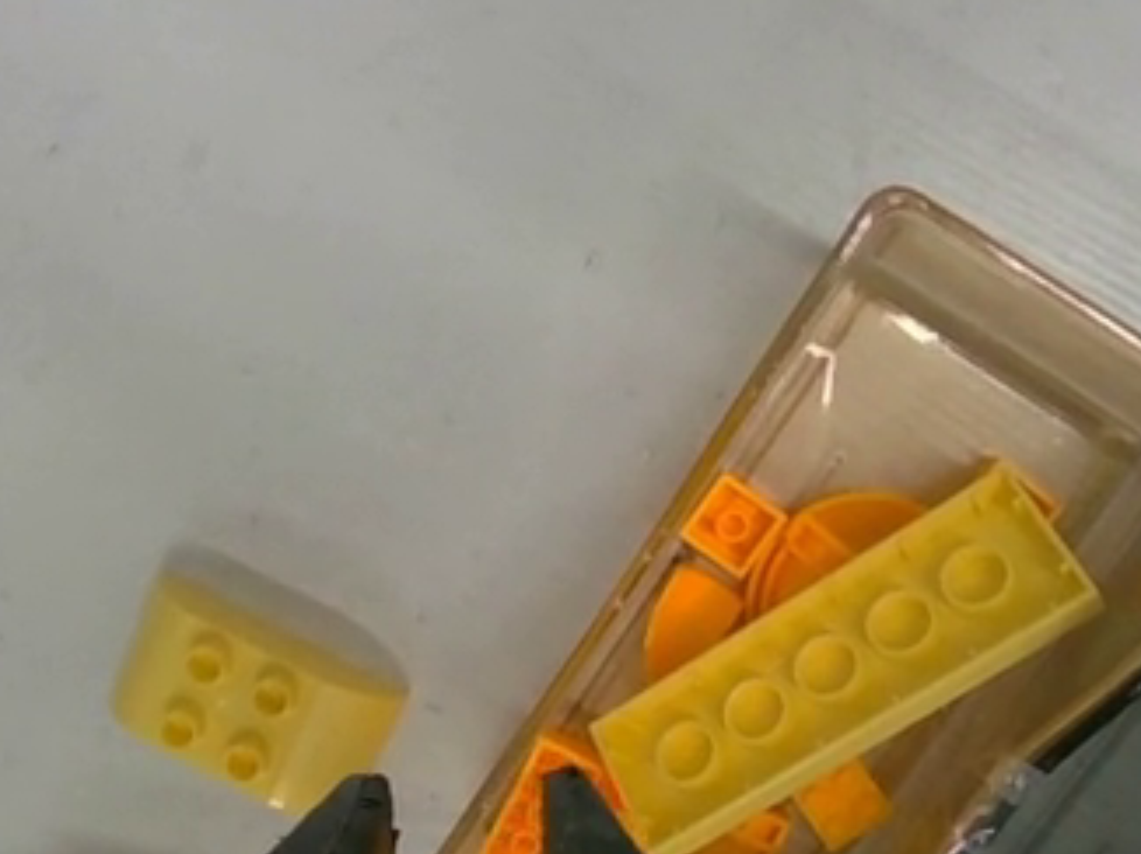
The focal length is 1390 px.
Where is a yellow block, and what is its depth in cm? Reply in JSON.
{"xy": [257, 691], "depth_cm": 29.3}
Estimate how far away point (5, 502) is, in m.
0.319
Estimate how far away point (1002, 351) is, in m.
0.278
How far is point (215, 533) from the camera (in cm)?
31.2
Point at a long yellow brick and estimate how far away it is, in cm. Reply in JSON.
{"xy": [841, 656], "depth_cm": 26.3}
